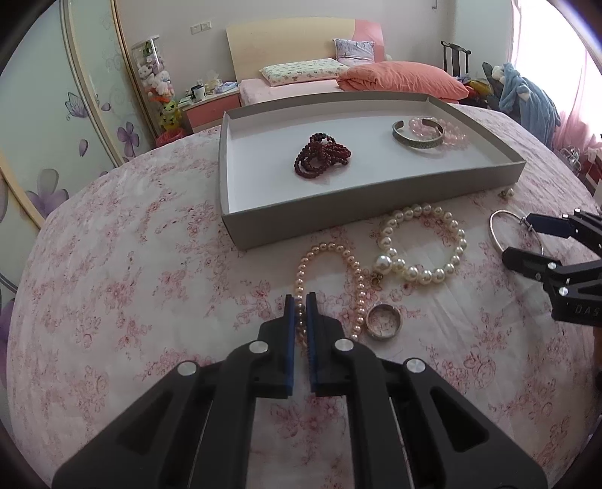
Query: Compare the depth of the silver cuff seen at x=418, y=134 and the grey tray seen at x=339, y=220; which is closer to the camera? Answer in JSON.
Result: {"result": "grey tray"}
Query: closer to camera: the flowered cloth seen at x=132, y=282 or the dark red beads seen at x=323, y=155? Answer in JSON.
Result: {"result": "flowered cloth"}
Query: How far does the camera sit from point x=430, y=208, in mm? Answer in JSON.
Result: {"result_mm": 157}
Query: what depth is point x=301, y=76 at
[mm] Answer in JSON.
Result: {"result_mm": 1356}
